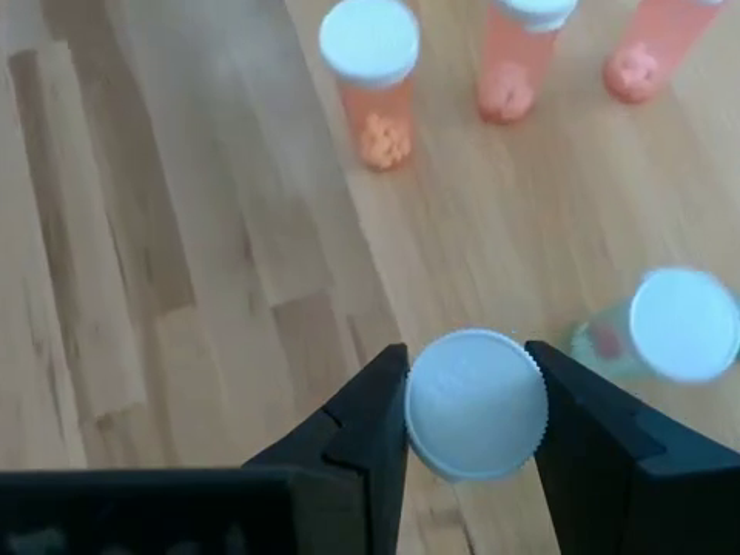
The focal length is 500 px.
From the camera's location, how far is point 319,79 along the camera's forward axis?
0.203 m

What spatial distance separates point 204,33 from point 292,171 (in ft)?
0.442

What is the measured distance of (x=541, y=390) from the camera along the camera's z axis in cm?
8.6

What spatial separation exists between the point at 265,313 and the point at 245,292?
20 mm

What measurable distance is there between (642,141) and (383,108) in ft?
0.362

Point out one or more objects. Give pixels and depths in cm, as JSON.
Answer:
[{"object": "white-capped bottle", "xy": [477, 404], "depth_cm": 8.6}]

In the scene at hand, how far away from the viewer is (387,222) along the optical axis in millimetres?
185

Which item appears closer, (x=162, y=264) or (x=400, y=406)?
(x=400, y=406)

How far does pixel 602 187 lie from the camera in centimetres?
18.6

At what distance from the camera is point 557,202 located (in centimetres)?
18.6

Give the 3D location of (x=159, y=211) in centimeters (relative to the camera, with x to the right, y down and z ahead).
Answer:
(-14.3, -4.5, 35.8)

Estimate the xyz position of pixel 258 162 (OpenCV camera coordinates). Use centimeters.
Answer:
(-7.7, -8.0, 36.1)

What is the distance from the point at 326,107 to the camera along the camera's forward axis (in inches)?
7.85

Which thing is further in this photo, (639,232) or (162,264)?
(162,264)

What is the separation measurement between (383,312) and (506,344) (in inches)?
9.43

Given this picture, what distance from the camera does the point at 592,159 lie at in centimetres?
18.8

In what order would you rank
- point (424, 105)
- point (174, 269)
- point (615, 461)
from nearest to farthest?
1. point (615, 461)
2. point (424, 105)
3. point (174, 269)

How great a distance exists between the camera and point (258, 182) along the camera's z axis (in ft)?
1.171
